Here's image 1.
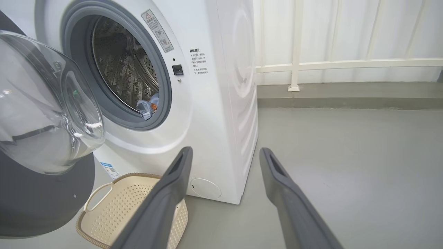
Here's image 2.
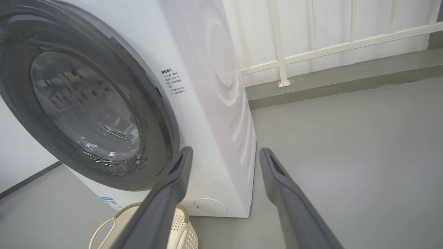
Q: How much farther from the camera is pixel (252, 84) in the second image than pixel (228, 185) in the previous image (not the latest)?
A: 69.9cm
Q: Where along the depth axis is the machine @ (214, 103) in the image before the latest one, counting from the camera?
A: 34.3cm
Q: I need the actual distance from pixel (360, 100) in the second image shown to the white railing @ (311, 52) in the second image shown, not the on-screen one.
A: 36.1cm
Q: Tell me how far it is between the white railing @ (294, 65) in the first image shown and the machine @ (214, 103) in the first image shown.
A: 85.0cm
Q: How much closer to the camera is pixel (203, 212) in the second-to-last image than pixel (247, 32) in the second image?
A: 44.0cm
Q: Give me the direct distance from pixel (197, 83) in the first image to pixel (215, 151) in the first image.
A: 16.5cm
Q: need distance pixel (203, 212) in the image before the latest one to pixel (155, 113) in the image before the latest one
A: 33.3cm
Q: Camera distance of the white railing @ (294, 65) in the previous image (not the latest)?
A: 100.4cm
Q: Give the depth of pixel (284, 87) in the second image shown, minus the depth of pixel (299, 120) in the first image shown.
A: 14.9cm
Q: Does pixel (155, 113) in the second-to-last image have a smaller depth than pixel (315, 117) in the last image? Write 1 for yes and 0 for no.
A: 1
